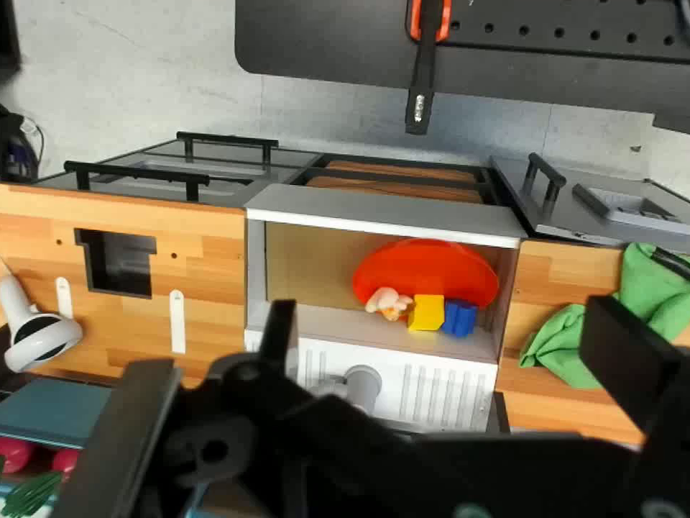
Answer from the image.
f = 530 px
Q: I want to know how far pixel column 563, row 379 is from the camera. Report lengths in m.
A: Roughly 0.627 meters from the viewpoint.
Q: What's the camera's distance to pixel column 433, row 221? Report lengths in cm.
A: 70.1 centimeters.
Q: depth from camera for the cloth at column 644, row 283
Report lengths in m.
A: 0.573 meters or so.
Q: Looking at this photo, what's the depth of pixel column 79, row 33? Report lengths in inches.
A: Roughly 50.6 inches from the viewpoint.
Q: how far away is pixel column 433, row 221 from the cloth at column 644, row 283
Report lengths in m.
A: roughly 0.259 meters
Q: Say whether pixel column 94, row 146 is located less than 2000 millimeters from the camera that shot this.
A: Yes.
